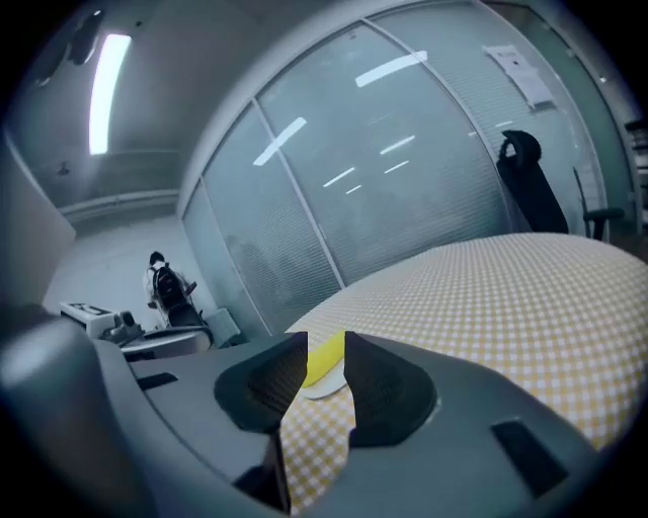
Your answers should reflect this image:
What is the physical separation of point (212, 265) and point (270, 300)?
1062 millimetres

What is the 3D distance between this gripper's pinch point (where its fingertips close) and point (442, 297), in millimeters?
350

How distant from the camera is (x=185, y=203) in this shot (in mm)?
1652

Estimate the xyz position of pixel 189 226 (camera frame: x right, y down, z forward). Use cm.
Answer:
(-196.3, -45.8, 177.8)

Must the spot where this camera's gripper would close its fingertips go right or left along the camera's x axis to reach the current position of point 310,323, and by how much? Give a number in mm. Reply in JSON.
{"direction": "left", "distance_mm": 44}

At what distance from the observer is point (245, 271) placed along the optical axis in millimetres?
1412

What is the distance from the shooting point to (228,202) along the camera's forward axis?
4.113ft

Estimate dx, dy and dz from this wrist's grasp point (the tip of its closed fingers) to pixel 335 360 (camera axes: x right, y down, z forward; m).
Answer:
(0.029, 0.154, 0.165)

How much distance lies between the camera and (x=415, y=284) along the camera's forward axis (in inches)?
16.87

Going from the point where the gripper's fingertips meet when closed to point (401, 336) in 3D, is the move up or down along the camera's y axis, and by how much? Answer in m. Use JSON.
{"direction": "down", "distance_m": 0.106}

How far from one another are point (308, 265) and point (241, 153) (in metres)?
1.091

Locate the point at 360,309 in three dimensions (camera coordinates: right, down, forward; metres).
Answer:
(0.113, 0.162, 0.460)

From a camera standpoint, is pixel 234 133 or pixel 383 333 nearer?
pixel 383 333

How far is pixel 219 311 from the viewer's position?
1.722 m

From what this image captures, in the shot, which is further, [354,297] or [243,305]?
[243,305]

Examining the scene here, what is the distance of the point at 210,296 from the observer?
1.983 metres

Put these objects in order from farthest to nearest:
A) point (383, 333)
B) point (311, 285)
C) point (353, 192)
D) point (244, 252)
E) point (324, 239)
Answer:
1. point (244, 252)
2. point (311, 285)
3. point (324, 239)
4. point (353, 192)
5. point (383, 333)

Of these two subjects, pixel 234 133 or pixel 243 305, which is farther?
pixel 243 305

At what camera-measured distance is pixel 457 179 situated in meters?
0.553

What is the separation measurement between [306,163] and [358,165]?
1.085 ft

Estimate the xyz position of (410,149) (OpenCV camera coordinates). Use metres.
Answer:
(0.424, -0.537, 0.606)

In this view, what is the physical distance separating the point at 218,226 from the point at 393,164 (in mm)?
1668

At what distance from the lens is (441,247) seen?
58.5 centimetres

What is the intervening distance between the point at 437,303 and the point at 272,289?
4.101 ft

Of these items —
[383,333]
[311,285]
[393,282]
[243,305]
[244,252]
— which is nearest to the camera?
[383,333]

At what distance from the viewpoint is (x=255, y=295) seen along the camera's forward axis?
1.454 metres

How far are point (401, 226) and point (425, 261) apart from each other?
0.265m
